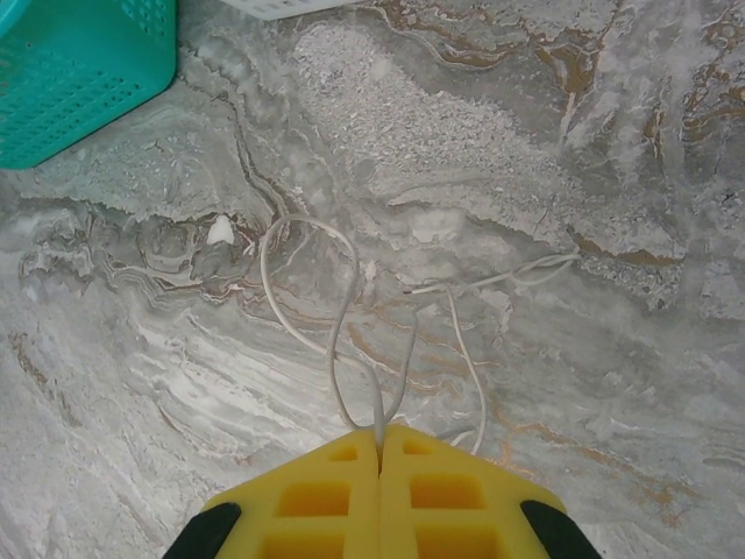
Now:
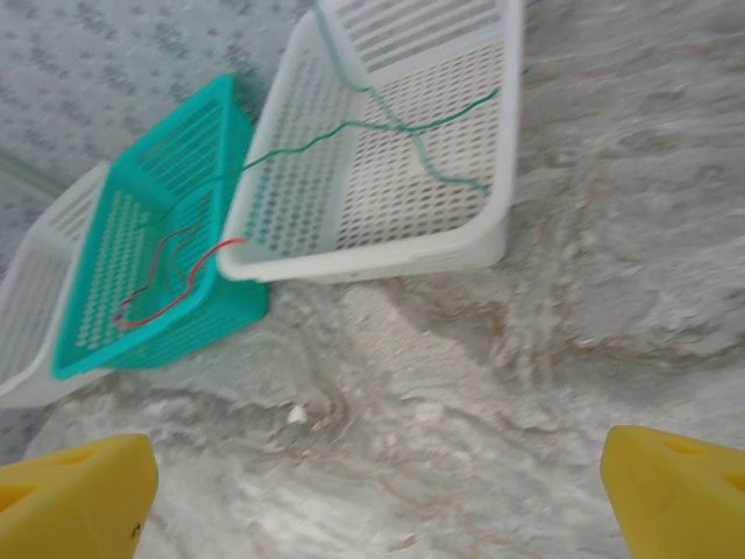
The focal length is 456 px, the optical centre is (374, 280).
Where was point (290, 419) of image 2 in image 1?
[211, 239]
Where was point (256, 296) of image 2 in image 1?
[153, 43]
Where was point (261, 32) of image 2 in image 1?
out of view
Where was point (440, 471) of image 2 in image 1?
[452, 320]
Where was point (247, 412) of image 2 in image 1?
[149, 229]
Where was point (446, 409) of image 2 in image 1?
[469, 221]
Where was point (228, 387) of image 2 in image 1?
[123, 193]
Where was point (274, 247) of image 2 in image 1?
out of view
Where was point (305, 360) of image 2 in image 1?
[234, 148]
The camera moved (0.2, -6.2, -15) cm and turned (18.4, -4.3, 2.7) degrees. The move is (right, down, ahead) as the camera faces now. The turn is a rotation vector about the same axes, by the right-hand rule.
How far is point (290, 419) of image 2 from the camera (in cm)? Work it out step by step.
In image 1: (211, 239)
Lens distortion: small
Without the rotation = (211, 239) rotated by (-18.4, 4.3, -2.7) degrees = (247, 394)
Disparity in x = 247 - 290 = -43 px
Pixels from centre = 247 - 374 = -127 px
Depth = (focal length * move right - pixels from centre * move ahead) / disparity = (456 * 0.2 - (-127) * (-15)) / (-43) = (91.2 - 1905) / (-43) = -1813.8 / (-43) = 42.2 cm
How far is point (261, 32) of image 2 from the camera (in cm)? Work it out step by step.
In image 1: out of view, so can't triangulate
Depth by eye: about 55.0 cm
